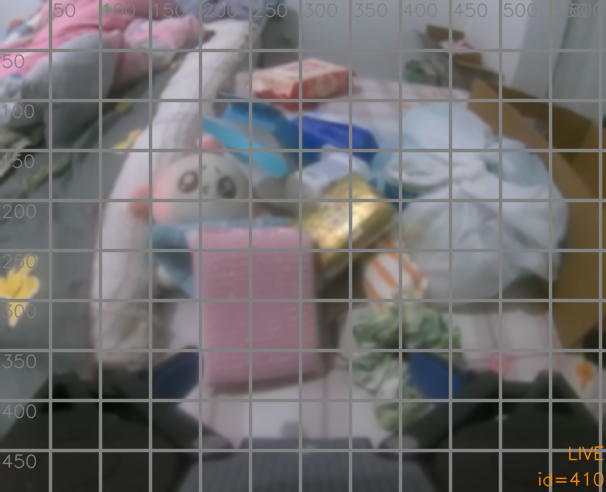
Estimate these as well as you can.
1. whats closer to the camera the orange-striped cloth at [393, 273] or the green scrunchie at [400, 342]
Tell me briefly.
The green scrunchie, by the look of it.
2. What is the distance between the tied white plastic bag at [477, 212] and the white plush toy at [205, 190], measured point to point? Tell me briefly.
Estimated: 23 cm.
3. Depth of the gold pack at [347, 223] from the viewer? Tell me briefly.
Close to 24 cm.
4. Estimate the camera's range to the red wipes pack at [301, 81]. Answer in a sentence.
The camera is 51 cm from the red wipes pack at [301, 81].
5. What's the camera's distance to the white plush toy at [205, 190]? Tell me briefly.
Close to 26 cm.
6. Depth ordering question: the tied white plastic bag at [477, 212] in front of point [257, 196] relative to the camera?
yes
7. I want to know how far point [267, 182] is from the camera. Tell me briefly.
Roughly 29 cm.
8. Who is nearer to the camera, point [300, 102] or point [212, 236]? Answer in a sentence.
The closer one is point [212, 236].
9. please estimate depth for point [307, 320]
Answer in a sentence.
I'd say 22 cm.
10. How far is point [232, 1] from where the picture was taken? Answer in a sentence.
It's about 124 cm away.
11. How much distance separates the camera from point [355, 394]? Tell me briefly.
Close to 22 cm.
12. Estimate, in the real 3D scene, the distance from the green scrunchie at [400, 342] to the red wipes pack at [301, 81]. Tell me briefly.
About 47 cm.
